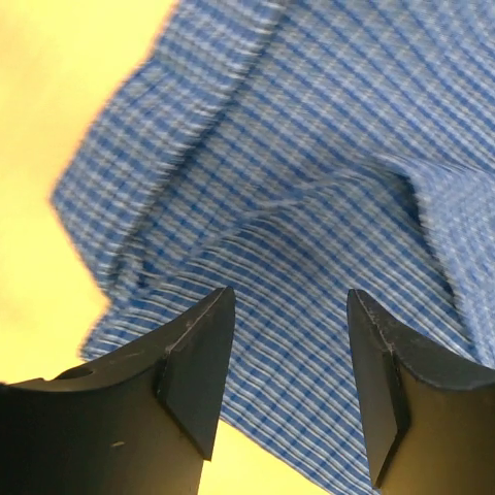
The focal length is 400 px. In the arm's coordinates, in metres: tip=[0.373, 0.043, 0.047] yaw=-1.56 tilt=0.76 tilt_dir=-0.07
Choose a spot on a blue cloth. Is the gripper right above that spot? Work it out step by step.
Blue cloth: pixel (428, 155)
Spot straight below the gripper: (287, 280)
Error right in the image ≈ 0.062 m
Error up in the image ≈ 0.054 m
Image right, in the arm's axes = (cos(yaw), sin(yaw)) = (cos(-1.56), sin(-1.56)) = (0.011, -1.000)
Image up, in the arm's axes = (-sin(yaw), cos(yaw)) = (1.000, 0.011)
Move = error right × image right + error up × image up = 0.062 × (0.011, -1.000) + 0.054 × (1.000, 0.011) = (0.055, -0.061) m
New position = tip + move = (0.373, 0.043) + (0.055, -0.061) = (0.428, -0.018) m
Distance to move = √(0.055² + (-0.061)²) = 0.082 m
Lined up (within 0.02 m)? 0.082 ≥ 0.02, so no
